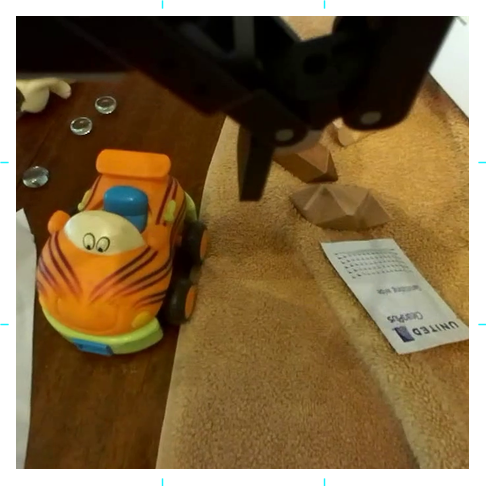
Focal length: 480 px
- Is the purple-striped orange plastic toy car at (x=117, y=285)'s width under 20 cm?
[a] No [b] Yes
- [b]
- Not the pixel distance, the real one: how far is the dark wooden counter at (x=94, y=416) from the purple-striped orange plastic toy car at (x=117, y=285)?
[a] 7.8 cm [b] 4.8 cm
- [a]
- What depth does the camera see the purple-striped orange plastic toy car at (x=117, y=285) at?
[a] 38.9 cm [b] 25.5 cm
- [b]
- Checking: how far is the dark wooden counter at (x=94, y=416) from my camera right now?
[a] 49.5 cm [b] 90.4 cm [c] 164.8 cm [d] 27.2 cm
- [d]
